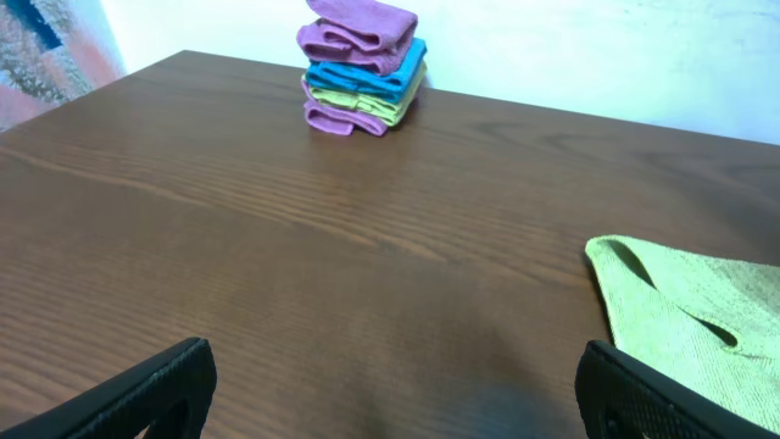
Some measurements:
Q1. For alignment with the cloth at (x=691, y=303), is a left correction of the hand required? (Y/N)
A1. N

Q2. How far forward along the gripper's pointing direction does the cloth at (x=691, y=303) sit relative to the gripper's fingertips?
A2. Roughly 7.0 in ahead of the tips.

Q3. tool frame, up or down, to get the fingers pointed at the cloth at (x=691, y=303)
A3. It's down in the gripper's frame.

